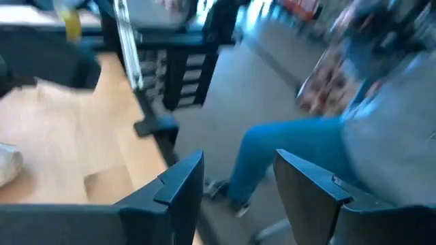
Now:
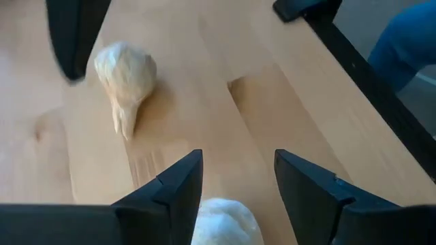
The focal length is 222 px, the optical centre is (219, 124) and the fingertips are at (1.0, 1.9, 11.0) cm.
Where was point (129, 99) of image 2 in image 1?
out of view
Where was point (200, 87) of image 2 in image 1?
[60, 178]
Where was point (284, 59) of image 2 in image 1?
[131, 162]
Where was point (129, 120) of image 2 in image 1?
out of view
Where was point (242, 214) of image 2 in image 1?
out of view
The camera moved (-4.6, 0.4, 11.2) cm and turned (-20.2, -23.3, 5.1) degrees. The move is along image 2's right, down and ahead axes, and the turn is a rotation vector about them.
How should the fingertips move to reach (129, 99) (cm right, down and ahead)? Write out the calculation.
Match in image 1: out of view, so can't triangulate
Depth ≈ 17.1 cm
Right of the camera = (x - centre x) × depth / focal length = (129 - 219) × 17.1 / 222 = -6.9 cm
Down from the camera = (y - centre y) × depth / focal length = (99 - 124) × 17.1 / 222 = -1.9 cm
From the fingertips = (right, down, depth) - fingertips = (-6.9, -1.9, 17.1) - (1.0, 1.9, 11.0) = (-7.9, -3.8, 6.1) cm
Between the fingers? no
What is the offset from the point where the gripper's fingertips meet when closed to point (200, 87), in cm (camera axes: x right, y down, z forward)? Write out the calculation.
Match in image 1: (60, 178)
Lens distortion: small, but the parallax is too slight for a reliable depth
Depth ≈ 18.6 cm
Right of the camera = (x - centre x) × depth / focal length = (200 - 219) × 18.6 / 222 = -1.6 cm
Down from the camera = (y - centre y) × depth / focal length = (87 - 124) × 18.6 / 222 = -3.1 cm
From the fingertips = (right, down, depth) - fingertips = (-1.6, -3.1, 18.6) - (1.0, 1.9, 11.0) = (-2.6, -5.0, 7.6) cm
Between the fingers? no
